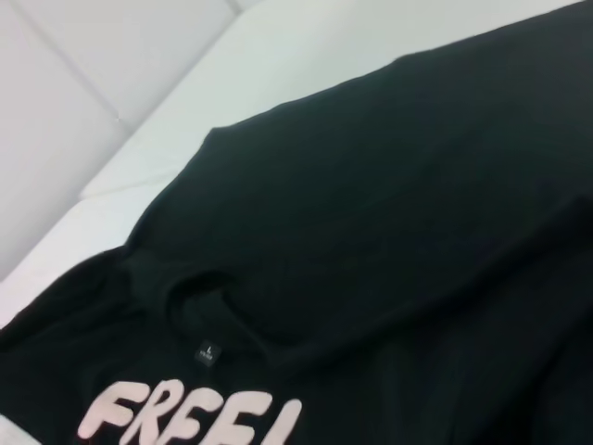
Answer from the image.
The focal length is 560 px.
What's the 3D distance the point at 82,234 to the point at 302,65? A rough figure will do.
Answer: around 372 millimetres
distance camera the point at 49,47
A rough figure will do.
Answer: around 953 millimetres
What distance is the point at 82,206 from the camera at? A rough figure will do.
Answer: around 863 millimetres
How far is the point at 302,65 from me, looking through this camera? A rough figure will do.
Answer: around 759 millimetres
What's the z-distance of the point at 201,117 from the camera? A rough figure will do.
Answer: around 850 millimetres
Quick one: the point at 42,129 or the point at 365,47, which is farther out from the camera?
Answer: the point at 42,129
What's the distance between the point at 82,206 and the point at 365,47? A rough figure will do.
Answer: around 488 millimetres
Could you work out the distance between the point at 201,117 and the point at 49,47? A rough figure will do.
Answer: around 321 millimetres
